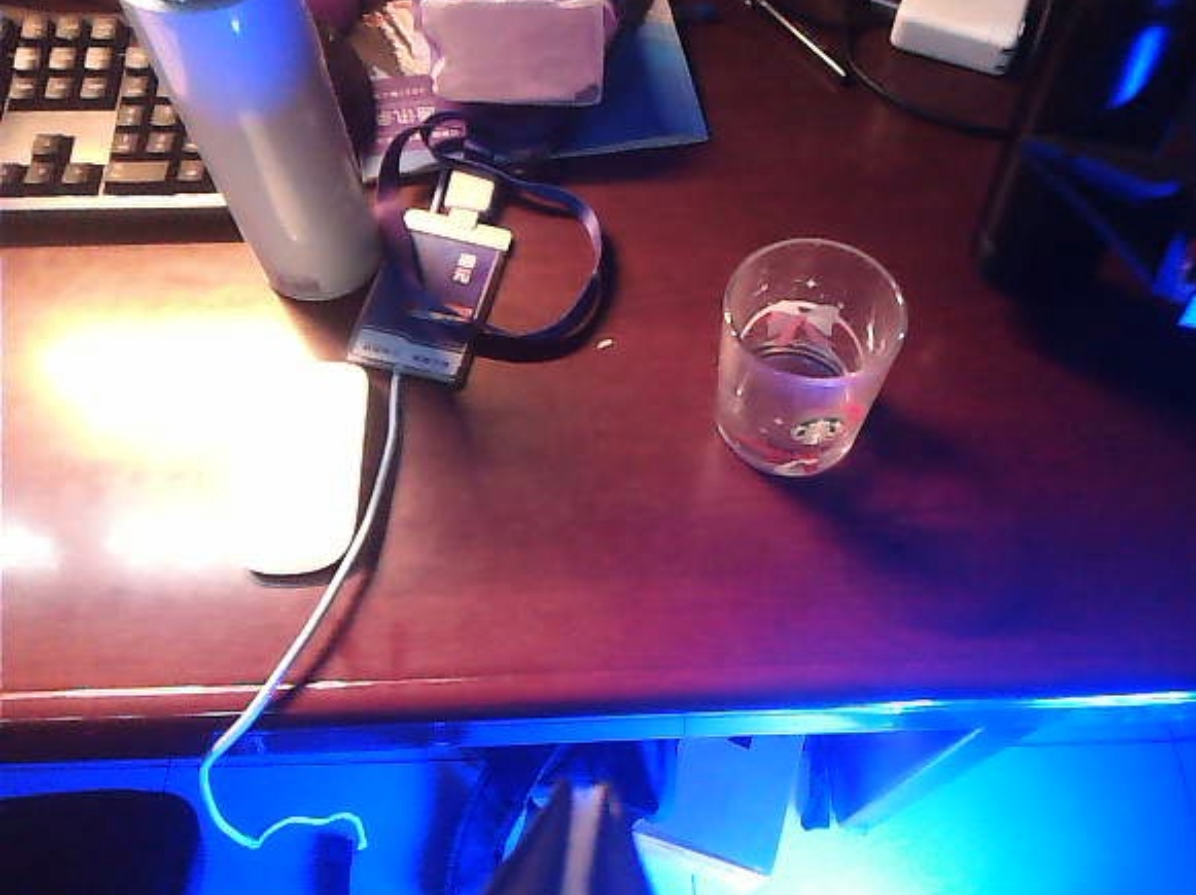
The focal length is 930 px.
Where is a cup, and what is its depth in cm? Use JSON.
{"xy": [812, 340], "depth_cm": 45.2}
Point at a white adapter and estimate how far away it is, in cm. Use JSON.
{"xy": [962, 9], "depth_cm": 60.6}
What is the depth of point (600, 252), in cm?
51.5
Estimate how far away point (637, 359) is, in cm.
49.4
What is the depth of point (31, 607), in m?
0.416
